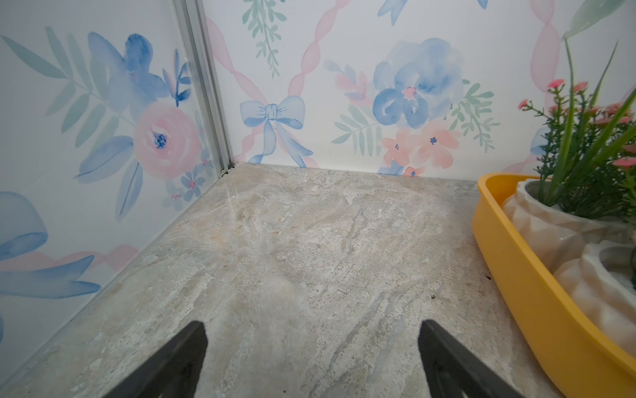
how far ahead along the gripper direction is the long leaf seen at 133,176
0.247 m
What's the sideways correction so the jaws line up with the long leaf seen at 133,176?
0.264 m to the left
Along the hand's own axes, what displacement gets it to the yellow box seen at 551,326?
0.166 m to the right, 0.054 m down and 0.039 m forward
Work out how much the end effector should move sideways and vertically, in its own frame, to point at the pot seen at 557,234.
0.227 m to the right and 0.029 m down
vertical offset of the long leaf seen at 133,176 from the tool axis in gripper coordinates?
0.027 m down
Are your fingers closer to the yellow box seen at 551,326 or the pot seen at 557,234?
the yellow box
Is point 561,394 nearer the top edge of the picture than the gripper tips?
no
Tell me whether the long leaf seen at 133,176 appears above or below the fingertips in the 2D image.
above
